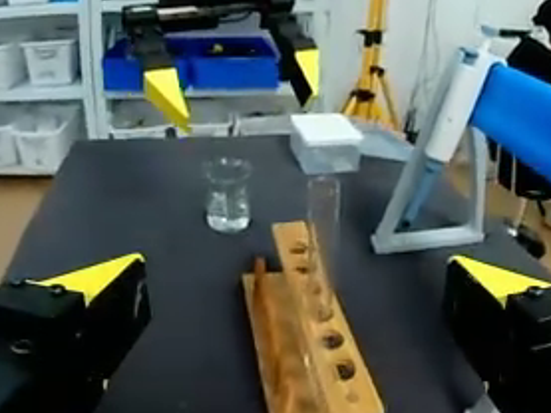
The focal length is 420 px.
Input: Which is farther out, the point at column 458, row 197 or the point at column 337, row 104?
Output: the point at column 337, row 104
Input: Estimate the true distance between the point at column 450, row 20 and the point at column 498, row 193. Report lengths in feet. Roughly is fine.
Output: 4 ft
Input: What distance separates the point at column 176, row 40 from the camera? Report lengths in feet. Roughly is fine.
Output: 7 ft
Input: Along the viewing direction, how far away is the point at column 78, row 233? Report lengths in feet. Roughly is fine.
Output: 2 ft
